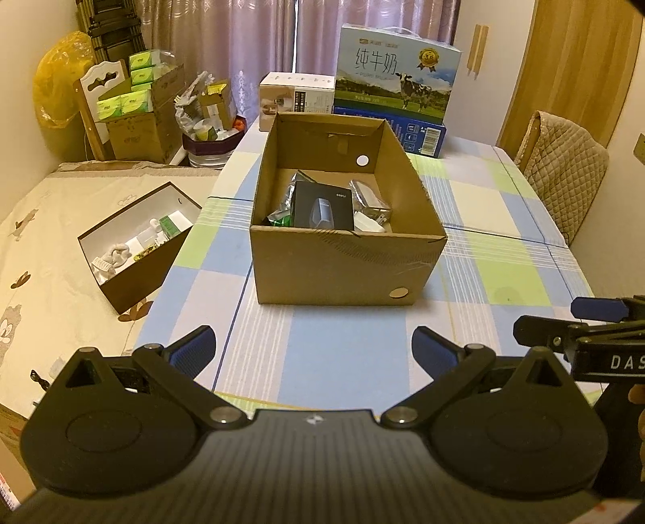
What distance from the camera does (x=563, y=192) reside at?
789 millimetres

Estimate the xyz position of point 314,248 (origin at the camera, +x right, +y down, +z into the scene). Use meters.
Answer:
(0.000, -0.007, 0.306)

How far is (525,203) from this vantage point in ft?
1.990

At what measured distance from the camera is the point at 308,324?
0.365 meters

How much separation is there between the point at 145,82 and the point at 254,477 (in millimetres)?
1610

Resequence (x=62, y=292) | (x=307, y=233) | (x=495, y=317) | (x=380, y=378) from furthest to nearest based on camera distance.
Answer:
1. (x=62, y=292)
2. (x=495, y=317)
3. (x=380, y=378)
4. (x=307, y=233)

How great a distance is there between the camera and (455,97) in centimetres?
120.3

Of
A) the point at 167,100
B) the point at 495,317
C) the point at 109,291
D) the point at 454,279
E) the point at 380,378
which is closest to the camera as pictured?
the point at 380,378

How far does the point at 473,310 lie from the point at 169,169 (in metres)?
1.146

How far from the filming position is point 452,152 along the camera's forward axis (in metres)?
0.737

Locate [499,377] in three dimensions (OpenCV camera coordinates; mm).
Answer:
(60, 39, 78)

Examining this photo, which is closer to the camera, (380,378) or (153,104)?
(380,378)

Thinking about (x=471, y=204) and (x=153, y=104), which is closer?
(x=471, y=204)

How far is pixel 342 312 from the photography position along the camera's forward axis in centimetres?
38.0

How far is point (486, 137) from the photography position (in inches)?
35.35

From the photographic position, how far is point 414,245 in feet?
1.001

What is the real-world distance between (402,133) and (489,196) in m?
0.259

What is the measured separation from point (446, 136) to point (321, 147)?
48.6cm

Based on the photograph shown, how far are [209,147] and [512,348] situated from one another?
123.0 centimetres

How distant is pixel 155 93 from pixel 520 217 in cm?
129.7

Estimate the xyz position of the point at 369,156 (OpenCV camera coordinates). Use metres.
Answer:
(0.112, -0.199, 0.581)

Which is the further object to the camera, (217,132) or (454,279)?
(217,132)

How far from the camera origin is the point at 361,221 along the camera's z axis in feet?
1.362
